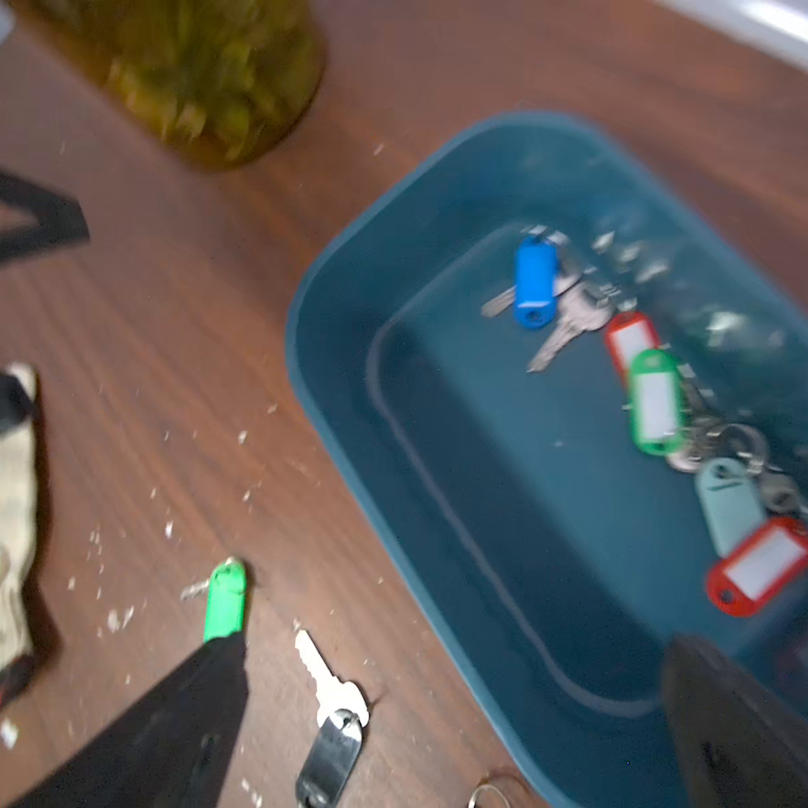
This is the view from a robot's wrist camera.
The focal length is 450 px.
Judging from the image, the red tag at pixel <750, 576> is about 4.8 cm long.
